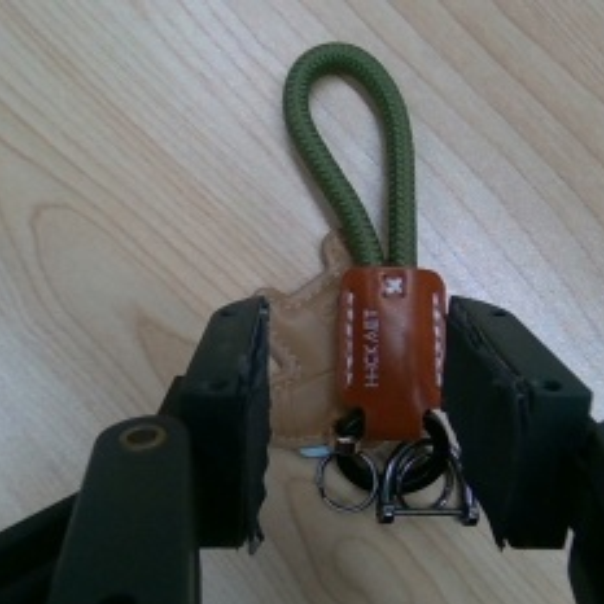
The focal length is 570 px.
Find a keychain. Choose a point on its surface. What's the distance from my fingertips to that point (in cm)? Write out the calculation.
Where the fingertips would meet: at (354, 343), depth ~ 11.2 cm
Keychain: at (390, 317), depth ~ 13.0 cm
Ahead = object depth - fingertip depth = 13.0 - 11.2 = 1.8 cm
Right of the fingertips ~ 1.0 cm
Down from the fingertips ~ -0.5 cm
Straight-line distance = sqrt(ahead**2 + right**2 + down**2) = sqrt(1.8**2 + 1.0**2 + (-0.5)**2) = 2.1 cm
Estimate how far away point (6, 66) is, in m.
0.16
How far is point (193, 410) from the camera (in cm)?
7.4
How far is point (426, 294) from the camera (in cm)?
13.1
